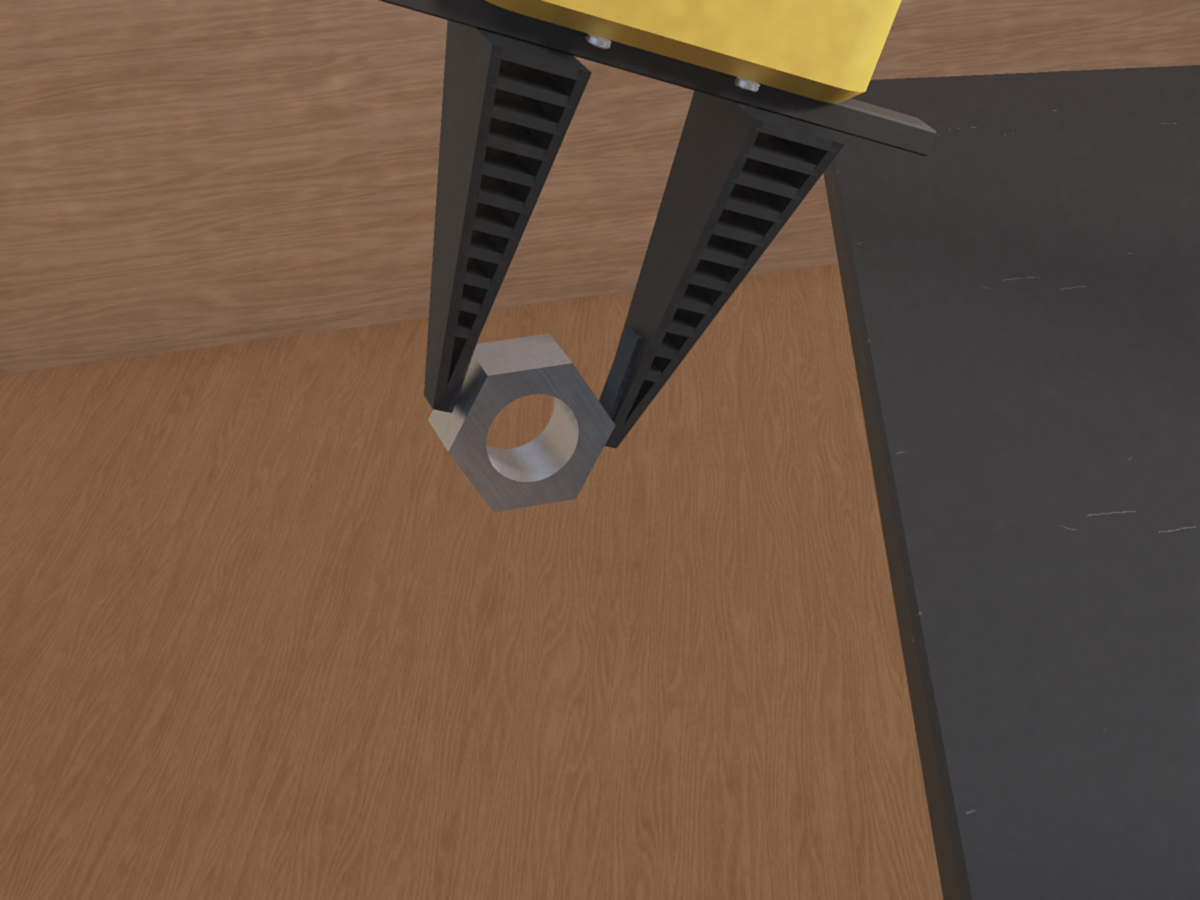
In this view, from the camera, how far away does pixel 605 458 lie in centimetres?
250.6

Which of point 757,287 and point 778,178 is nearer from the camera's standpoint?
point 778,178

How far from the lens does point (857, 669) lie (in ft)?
6.71

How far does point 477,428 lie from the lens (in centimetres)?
52.6

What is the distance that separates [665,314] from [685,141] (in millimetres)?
38

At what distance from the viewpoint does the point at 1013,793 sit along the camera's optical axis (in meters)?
0.54

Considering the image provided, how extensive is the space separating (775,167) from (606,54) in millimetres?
49

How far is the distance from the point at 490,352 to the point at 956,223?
1.438ft

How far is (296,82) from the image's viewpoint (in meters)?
2.81

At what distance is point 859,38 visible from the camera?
0.51 metres

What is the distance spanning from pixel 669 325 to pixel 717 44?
0.06 meters

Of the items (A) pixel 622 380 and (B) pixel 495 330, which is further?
(B) pixel 495 330

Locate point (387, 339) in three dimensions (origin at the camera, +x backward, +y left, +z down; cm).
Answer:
(-288.4, 24.4, -12.7)

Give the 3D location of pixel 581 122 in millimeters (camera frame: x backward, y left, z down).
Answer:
(-2913, 21, -380)

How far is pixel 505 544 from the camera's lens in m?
2.32

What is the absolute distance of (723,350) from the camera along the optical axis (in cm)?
278.5

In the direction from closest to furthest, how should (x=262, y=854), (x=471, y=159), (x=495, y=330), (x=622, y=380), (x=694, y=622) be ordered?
1. (x=471, y=159)
2. (x=622, y=380)
3. (x=262, y=854)
4. (x=694, y=622)
5. (x=495, y=330)
